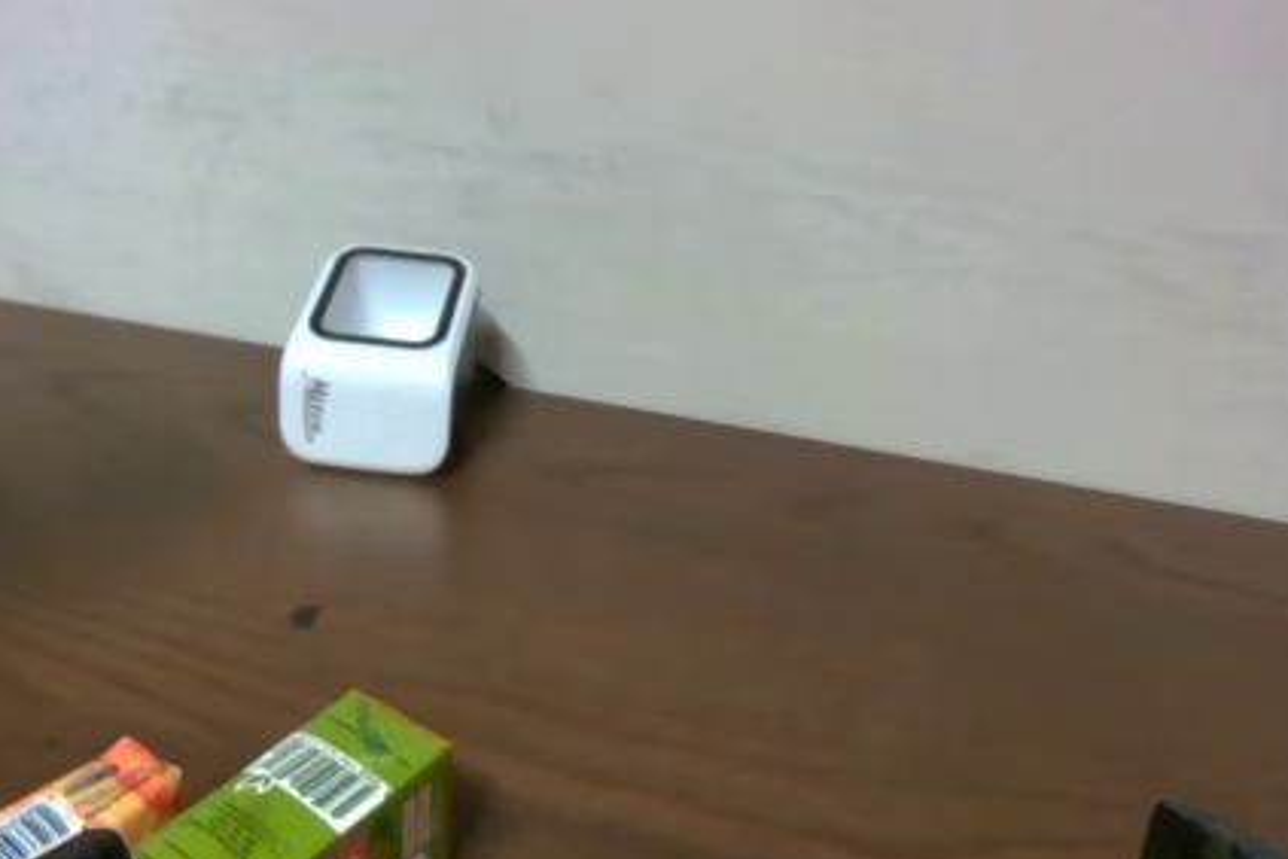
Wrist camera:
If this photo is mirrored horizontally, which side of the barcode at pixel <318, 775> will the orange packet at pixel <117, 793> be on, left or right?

right

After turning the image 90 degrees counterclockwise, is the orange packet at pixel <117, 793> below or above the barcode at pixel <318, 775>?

below

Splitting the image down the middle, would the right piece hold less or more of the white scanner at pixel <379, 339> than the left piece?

less

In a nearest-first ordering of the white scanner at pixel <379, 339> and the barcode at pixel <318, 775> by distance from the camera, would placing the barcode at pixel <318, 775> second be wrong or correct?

wrong

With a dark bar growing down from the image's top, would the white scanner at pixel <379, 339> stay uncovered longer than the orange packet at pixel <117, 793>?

no

